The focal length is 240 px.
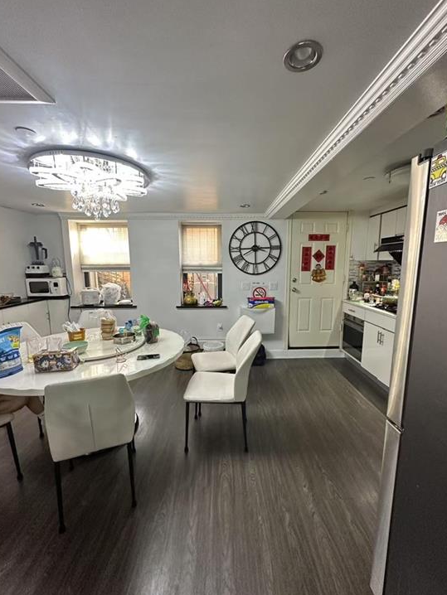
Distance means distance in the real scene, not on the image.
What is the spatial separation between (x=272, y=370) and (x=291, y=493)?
76.7 inches

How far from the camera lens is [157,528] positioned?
1.36 m

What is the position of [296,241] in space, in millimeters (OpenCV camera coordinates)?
(1140, -870, 3782)

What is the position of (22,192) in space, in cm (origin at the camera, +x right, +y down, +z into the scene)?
(-219, -115, 275)

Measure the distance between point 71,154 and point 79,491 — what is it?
7.30 ft

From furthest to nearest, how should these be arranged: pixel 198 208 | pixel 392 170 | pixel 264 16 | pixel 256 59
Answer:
1. pixel 198 208
2. pixel 392 170
3. pixel 256 59
4. pixel 264 16

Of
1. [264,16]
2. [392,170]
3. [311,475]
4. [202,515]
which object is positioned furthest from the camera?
[392,170]

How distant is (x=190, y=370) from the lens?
344cm

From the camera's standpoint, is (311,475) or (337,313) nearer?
(311,475)

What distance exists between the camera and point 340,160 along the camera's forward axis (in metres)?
1.55

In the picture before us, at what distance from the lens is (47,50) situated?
0.91 meters

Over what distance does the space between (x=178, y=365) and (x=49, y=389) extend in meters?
2.28

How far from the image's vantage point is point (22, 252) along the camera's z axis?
3754mm

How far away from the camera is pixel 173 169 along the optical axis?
2018 millimetres

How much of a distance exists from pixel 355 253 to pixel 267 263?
134 centimetres

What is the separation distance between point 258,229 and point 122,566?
3.69 m

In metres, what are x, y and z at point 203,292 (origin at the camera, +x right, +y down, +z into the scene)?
(-0.33, -0.08, 4.18)

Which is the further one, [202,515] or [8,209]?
[8,209]

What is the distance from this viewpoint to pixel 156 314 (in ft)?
13.3

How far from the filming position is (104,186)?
1.98 meters

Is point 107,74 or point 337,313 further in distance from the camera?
point 337,313

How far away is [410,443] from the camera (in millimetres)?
839

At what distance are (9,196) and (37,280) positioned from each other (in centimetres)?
131
